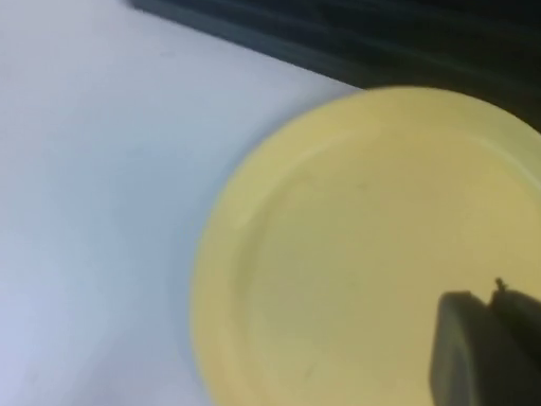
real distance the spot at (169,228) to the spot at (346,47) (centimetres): 14.1
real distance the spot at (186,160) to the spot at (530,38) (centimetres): 19.3
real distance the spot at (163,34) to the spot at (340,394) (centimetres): 25.9
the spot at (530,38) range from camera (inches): 11.0
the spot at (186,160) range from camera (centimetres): 38.0
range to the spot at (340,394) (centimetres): 29.3
